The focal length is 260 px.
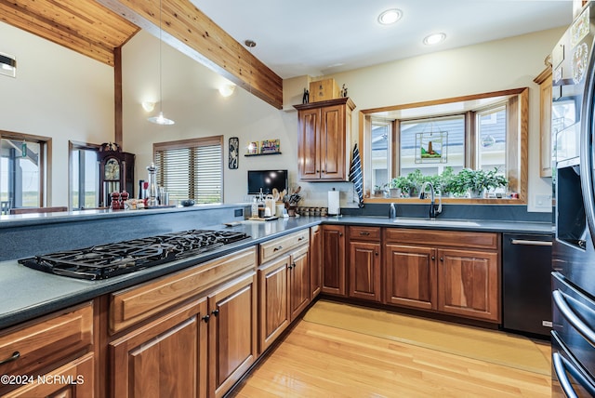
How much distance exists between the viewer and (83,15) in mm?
4836

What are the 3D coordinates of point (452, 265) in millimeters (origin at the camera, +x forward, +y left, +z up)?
(2412, -1424, -612)

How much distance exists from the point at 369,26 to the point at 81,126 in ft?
18.4

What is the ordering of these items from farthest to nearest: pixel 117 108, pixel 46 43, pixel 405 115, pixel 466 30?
1. pixel 117 108
2. pixel 46 43
3. pixel 405 115
4. pixel 466 30

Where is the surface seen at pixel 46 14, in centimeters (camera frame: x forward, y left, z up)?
(459, 440, 323)

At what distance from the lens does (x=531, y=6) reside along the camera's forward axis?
2.28 m

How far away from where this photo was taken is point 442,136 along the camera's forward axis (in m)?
3.28

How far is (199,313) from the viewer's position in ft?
4.22

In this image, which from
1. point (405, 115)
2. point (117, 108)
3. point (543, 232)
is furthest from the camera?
point (117, 108)

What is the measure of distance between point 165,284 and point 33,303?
424 mm

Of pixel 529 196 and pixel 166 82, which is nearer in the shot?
pixel 529 196

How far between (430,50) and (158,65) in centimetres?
485

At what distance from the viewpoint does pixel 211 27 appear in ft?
7.94

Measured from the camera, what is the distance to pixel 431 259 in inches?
97.7

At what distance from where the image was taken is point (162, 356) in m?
1.09

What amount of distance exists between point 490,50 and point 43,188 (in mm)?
7026

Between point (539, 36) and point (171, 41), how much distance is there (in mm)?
3482

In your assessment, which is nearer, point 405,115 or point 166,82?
point 405,115

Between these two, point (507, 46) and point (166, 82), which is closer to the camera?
point (507, 46)

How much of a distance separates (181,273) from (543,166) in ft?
10.7

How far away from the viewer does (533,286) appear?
216 centimetres

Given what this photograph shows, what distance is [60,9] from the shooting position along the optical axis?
4621 millimetres

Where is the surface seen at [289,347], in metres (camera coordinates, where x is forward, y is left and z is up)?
(2.10, 0.06, -1.19)
